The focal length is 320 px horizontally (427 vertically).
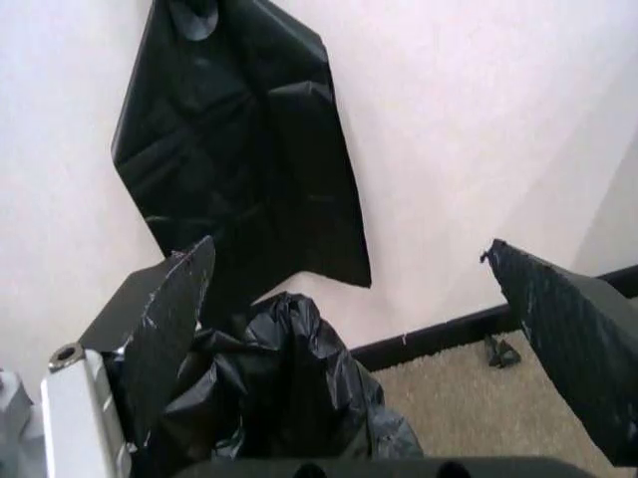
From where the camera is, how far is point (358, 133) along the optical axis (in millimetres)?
441

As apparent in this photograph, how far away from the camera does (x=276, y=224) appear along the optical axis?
49.0cm

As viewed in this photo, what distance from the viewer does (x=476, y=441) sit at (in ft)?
1.542

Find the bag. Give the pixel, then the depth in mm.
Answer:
(280, 399), 393 mm

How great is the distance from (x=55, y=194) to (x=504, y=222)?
0.683 meters

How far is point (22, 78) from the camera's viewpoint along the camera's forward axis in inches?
16.45

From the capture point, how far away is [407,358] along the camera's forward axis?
0.587 m

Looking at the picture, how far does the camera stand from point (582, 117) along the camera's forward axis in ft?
1.396

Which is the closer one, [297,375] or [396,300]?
[297,375]

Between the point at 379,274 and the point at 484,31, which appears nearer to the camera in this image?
the point at 484,31

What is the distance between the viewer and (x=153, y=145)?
401 millimetres

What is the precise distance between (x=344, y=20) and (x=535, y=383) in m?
0.481

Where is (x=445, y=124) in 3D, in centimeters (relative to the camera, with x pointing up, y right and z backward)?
(11.8, 17.6, -43.3)

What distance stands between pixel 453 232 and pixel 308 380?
0.951ft

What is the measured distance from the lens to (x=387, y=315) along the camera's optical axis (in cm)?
56.7

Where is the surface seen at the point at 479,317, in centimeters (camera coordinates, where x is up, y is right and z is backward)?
(-9.8, 28.8, -55.7)

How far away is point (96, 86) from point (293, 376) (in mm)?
380
